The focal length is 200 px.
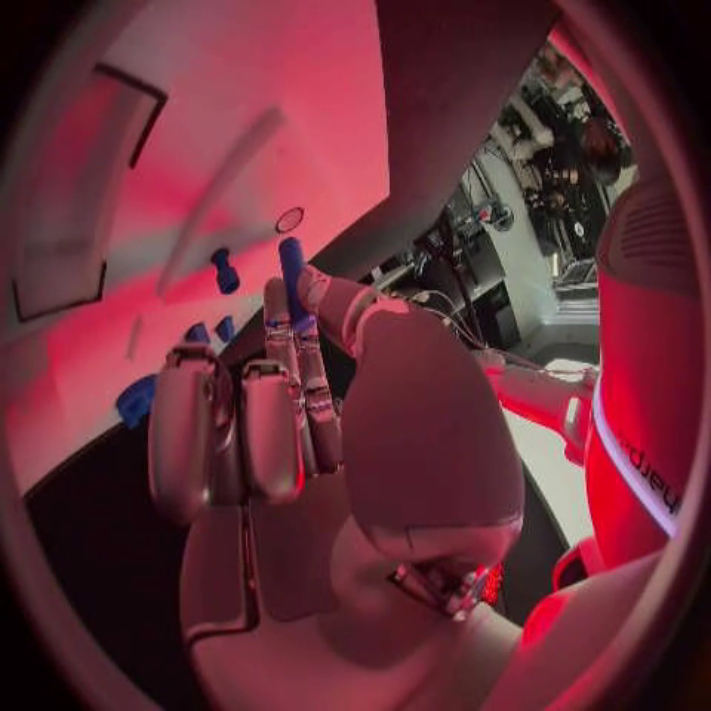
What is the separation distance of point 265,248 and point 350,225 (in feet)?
0.37

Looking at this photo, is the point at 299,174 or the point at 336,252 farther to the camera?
the point at 336,252

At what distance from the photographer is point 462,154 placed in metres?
0.18

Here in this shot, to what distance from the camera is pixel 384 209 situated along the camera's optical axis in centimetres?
22.5

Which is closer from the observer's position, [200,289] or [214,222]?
[214,222]

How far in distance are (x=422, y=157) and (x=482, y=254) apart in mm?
1313

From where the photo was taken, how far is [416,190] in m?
0.22

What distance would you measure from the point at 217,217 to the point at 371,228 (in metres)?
0.23

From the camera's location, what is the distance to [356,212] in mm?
186

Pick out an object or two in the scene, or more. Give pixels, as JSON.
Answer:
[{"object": "board", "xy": [178, 178]}, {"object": "blue cylindrical peg", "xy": [289, 267]}]

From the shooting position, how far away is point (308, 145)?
8.0 cm

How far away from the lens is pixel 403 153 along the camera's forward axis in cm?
13.2

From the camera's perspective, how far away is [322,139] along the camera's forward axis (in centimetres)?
8.1

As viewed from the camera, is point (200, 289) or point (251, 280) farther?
point (251, 280)

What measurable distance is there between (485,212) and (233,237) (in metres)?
1.51

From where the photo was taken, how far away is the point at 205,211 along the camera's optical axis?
6.9 cm

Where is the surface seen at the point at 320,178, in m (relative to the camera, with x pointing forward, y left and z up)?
(0.109, 0.019, 0.091)

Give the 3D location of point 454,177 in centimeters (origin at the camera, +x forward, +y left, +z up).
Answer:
(24.0, -16.3, 22.5)
